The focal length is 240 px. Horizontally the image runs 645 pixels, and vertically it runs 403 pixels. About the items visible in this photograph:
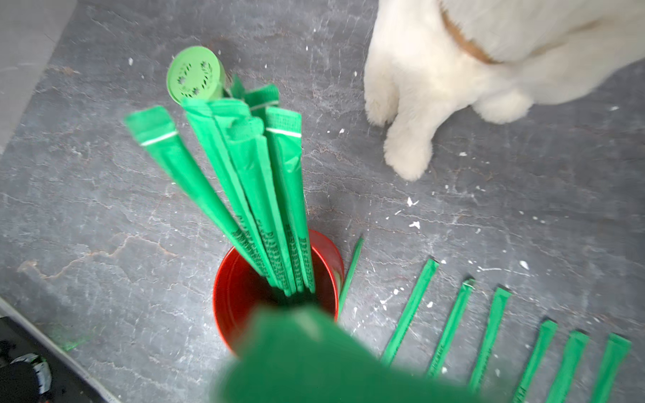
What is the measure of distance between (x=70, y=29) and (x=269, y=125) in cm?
52.3

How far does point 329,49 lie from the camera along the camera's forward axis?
300 mm

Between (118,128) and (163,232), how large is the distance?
16.1 centimetres

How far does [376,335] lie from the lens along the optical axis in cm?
26.4

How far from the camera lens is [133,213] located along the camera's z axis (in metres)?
0.319

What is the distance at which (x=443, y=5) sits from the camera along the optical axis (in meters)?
0.153

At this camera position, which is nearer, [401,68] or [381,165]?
[401,68]

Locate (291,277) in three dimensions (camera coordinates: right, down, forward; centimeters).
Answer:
(-2.4, 5.4, 18.3)

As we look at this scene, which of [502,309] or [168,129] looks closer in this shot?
[168,129]

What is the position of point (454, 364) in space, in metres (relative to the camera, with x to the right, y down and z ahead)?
(0.136, 0.157, 0.252)

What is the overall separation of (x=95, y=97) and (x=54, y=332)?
0.316m

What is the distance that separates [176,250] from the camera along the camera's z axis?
0.305 m

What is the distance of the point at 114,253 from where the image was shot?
0.317 metres

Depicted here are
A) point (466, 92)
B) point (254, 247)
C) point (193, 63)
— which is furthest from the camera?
point (193, 63)

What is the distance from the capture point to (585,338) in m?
0.238

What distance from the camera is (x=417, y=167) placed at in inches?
9.89

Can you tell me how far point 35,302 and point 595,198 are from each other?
2.296 feet

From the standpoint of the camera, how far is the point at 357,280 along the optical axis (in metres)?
0.272

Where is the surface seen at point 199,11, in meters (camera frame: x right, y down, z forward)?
(-0.175, -0.252, 0.333)

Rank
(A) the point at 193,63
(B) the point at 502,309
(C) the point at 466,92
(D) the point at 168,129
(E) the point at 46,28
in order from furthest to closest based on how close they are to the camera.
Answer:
(E) the point at 46,28 > (A) the point at 193,63 > (B) the point at 502,309 > (C) the point at 466,92 > (D) the point at 168,129

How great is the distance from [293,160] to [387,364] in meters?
0.253

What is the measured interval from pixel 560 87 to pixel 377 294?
0.217 m

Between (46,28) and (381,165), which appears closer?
(381,165)
